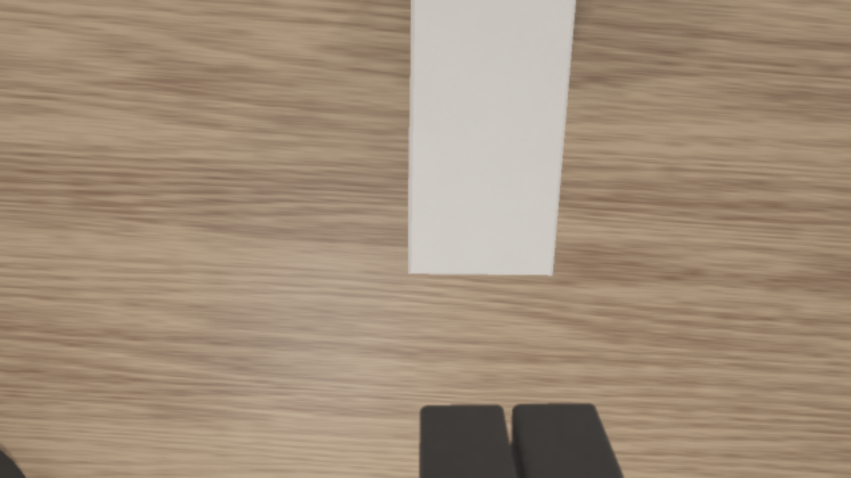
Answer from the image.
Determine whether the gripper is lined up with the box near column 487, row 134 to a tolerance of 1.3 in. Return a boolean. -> True
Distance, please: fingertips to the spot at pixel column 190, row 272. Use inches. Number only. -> 8.1
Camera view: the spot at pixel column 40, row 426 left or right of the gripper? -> left
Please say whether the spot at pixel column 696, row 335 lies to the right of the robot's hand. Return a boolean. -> True
